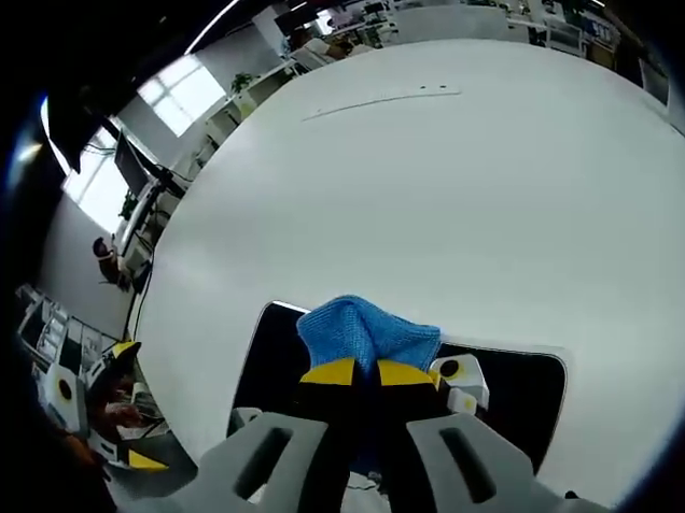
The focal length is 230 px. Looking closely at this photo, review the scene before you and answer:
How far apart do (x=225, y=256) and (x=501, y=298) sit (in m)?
0.306

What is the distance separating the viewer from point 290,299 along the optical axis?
0.194 m

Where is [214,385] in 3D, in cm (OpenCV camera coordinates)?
(-13.7, 13.6, 18.4)

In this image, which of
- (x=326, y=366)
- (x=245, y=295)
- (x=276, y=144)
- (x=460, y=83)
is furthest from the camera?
(x=276, y=144)

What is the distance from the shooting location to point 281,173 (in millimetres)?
317

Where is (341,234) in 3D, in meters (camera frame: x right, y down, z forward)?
(0.000, -0.020, 0.206)

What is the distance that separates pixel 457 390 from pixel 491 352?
0.032 metres

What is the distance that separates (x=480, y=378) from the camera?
0.093 meters

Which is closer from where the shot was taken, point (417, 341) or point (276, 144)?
point (417, 341)

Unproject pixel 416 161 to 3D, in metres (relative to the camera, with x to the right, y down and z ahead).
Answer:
(0.076, -0.100, 0.214)

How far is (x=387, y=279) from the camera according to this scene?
16.6 cm

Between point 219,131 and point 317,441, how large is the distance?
16.586 ft

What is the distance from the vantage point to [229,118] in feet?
11.713

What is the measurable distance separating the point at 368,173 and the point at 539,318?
210 mm

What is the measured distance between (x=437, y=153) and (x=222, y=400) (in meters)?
0.342

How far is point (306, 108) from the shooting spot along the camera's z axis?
0.453 meters

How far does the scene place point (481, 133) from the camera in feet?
0.644

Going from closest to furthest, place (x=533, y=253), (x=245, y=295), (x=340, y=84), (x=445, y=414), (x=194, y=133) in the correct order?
(x=445, y=414)
(x=533, y=253)
(x=245, y=295)
(x=340, y=84)
(x=194, y=133)

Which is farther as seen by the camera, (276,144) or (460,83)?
(276,144)

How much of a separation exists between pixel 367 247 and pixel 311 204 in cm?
9.5

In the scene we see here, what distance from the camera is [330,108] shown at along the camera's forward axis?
0.390 meters

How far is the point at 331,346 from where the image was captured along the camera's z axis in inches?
4.88

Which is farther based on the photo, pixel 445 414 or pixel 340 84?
pixel 340 84
